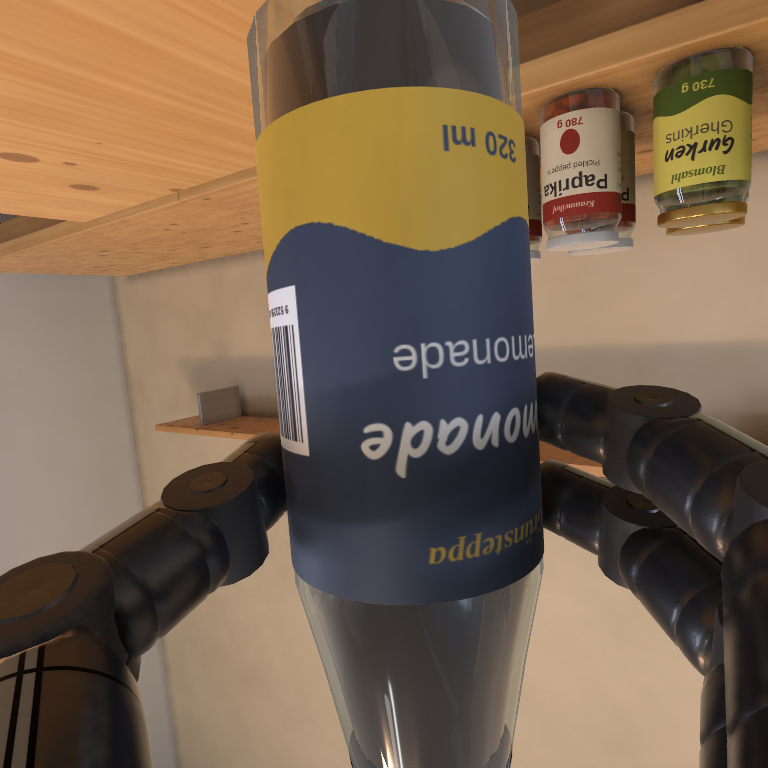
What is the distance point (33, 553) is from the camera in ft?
6.19

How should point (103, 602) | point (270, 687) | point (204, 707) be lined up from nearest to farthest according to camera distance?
point (103, 602), point (270, 687), point (204, 707)

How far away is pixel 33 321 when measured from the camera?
73.95 inches

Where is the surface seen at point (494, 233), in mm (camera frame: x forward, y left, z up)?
(95, -20, 27)

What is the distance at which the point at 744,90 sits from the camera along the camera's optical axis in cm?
51.7

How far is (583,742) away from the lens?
4.118 ft

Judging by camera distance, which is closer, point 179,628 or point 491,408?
point 491,408

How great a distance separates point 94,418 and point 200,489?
2254 millimetres

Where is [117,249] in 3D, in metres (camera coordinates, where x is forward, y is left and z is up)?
(1.424, 0.729, 0.368)

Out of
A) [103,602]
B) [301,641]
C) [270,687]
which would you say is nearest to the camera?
[103,602]

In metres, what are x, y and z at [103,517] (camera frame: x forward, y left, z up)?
(2.093, 1.128, -0.537)

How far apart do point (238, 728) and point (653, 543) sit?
2.46 m

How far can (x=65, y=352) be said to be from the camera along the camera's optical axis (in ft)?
6.46

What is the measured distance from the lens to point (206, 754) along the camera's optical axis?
7.314 feet

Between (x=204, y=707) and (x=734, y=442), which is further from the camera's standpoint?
(x=204, y=707)

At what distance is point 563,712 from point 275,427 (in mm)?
1050

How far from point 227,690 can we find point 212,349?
53.71 inches

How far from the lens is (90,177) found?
0.46 meters

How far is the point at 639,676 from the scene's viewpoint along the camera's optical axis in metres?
1.16

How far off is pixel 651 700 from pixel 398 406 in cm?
139.8

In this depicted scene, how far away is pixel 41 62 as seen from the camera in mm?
264

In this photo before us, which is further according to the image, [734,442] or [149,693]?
[149,693]

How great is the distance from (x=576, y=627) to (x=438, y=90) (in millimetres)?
1368
